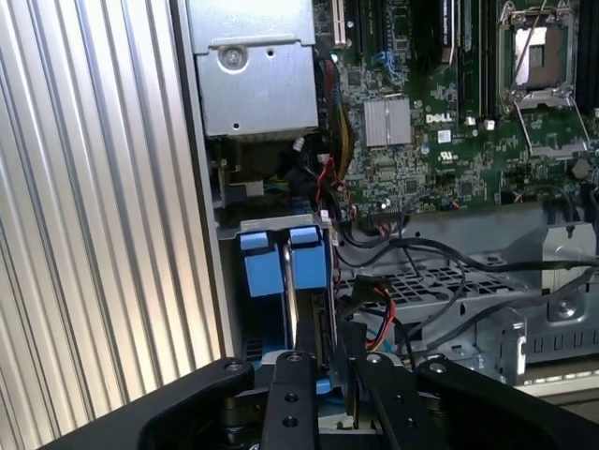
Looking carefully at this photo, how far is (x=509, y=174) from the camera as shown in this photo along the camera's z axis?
0.377 metres

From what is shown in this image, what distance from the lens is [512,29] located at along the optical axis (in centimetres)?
35.2

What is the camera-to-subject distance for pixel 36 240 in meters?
0.366

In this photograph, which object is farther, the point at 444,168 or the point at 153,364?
the point at 153,364

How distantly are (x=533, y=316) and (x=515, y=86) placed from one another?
8.69 inches

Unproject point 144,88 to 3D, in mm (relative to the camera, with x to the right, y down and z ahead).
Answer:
(-149, -135, 352)

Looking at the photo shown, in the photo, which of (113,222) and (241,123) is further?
(113,222)

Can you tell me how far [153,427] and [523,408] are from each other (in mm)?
84

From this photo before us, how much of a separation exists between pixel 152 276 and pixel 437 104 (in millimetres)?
337

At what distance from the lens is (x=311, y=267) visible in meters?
0.234

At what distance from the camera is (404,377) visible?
0.100 metres

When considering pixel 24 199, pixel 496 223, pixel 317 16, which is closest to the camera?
pixel 317 16

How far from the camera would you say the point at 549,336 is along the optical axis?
0.325 meters

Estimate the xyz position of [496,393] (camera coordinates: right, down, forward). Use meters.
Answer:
(0.049, 0.041, 0.091)

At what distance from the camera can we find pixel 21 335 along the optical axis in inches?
15.04

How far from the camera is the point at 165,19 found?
13.51 inches

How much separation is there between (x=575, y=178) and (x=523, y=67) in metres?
0.129

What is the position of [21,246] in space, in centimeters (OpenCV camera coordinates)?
(-27.8, 1.7, 36.5)

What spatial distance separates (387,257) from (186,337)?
9.24 inches

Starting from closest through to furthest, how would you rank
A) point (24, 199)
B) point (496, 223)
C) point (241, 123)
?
point (241, 123)
point (24, 199)
point (496, 223)

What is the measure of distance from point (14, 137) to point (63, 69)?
79 millimetres

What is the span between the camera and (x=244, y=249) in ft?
0.743

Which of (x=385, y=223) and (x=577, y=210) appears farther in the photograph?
(x=577, y=210)
